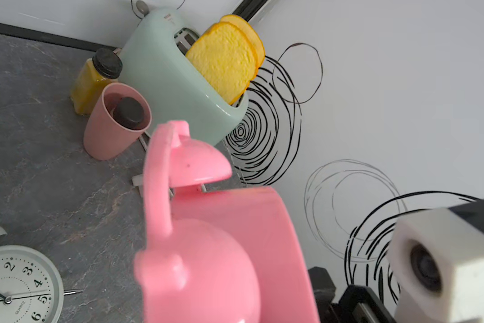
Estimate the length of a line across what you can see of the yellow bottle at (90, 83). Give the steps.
Actual span ~ 10.6 cm
Opposite edges: (74, 105), (114, 53)
Span in pixels = sqrt((114 - 74)**2 + (105 - 53)**2) = 66 px
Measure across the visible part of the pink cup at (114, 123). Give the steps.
Actual span ~ 7.4 cm
Opposite edges: (91, 112), (139, 135)
Span in pixels = sqrt((139 - 91)**2 + (135 - 112)**2) = 53 px
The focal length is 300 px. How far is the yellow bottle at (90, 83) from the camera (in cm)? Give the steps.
Depth = focal length * actual span / span in pixels = 300 * 10.6 / 66 = 48.2 cm
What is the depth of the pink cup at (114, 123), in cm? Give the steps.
Depth = focal length * actual span / span in pixels = 300 * 7.4 / 53 = 41.9 cm
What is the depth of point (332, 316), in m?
0.180
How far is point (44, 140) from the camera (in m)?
0.444
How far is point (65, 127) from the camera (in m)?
0.477
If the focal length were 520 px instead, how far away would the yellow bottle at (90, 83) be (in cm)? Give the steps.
Depth = focal length * actual span / span in pixels = 520 * 10.6 / 66 = 83.5 cm
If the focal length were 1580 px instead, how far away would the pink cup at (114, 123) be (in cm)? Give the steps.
Depth = focal length * actual span / span in pixels = 1580 * 7.4 / 53 = 220.6 cm
